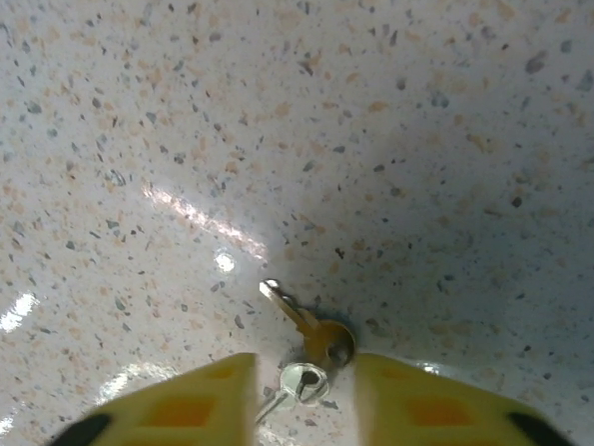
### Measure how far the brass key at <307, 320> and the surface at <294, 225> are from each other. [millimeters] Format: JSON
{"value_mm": 26}

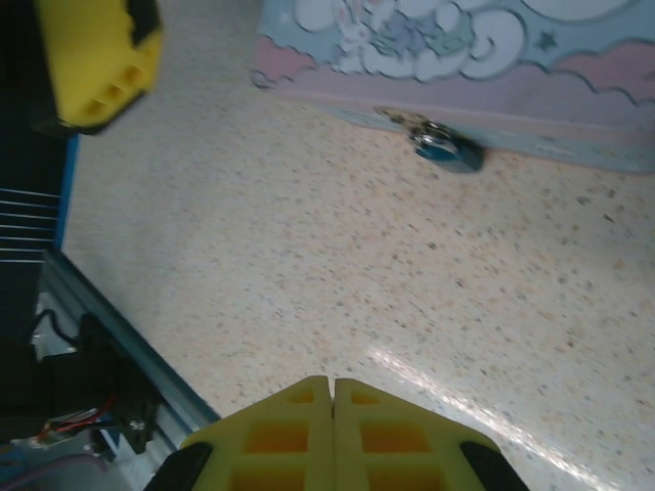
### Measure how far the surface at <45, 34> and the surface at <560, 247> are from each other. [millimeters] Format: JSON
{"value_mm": 243}

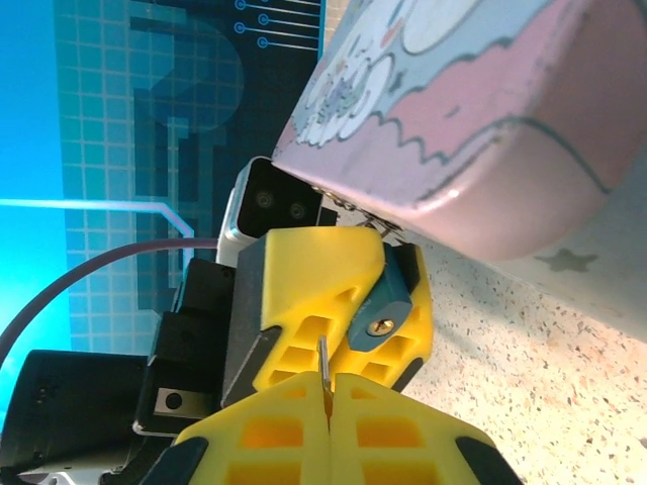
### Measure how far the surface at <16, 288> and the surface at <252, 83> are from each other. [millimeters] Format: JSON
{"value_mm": 526}

